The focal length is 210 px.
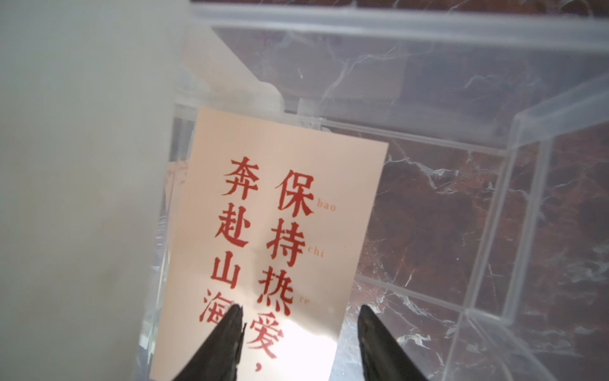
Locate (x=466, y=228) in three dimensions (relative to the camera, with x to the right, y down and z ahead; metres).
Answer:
(0.162, 0.033, 0.205)

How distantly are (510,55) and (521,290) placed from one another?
0.649 ft

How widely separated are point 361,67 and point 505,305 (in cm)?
25.5

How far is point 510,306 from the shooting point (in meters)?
0.197

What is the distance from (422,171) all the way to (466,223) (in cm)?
6.1

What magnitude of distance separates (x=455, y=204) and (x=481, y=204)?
0.021m

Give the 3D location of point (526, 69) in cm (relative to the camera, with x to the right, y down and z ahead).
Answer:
(20.3, -10.1, 18.9)

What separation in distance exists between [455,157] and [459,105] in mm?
45

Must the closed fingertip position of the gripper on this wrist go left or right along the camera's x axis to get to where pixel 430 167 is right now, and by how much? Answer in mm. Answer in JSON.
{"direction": "right", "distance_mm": 131}

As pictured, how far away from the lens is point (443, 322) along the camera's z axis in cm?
21.2

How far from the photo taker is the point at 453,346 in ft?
0.689

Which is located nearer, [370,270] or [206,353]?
[206,353]

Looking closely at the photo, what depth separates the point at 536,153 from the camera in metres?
0.189

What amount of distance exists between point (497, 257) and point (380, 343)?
203mm

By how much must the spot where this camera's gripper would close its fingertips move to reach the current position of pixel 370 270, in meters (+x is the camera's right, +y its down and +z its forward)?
(0.078, 0.028, 0.134)

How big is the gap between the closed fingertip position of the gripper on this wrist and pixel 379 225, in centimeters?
15.7

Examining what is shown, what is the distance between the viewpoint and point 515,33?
0.190 m

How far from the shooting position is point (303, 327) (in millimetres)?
96

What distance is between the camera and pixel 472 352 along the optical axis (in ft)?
0.675

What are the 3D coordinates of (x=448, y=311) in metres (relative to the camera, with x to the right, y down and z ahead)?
(0.149, 0.110, 0.211)

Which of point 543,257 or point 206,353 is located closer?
point 206,353

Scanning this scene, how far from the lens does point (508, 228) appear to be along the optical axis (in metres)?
0.196

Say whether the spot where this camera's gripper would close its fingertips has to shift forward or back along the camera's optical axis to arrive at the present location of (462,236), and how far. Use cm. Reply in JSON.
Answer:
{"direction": "forward", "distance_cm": 11.1}

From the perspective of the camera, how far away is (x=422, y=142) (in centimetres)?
21.3

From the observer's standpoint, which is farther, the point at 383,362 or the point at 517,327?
the point at 517,327
